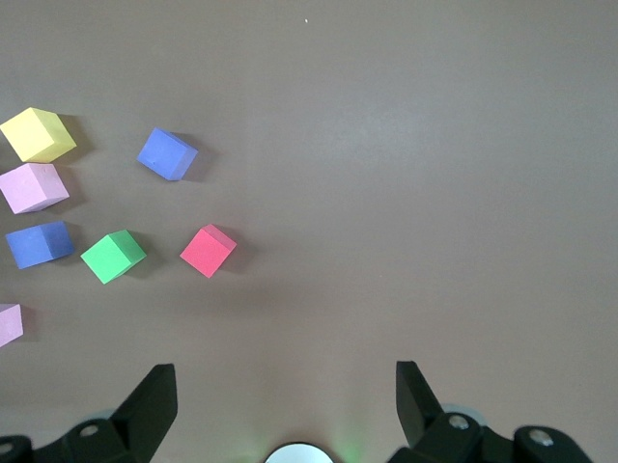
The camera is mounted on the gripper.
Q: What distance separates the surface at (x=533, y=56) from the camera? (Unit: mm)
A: 620
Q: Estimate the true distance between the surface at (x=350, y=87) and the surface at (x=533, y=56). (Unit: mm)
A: 312
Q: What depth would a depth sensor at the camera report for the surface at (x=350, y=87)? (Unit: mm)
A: 626
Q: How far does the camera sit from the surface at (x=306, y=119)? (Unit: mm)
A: 634
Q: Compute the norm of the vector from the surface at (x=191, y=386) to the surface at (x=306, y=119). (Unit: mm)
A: 537
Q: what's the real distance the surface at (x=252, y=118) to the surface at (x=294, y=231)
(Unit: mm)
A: 207
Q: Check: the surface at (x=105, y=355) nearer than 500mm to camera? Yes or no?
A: No
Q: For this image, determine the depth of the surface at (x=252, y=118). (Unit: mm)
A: 633
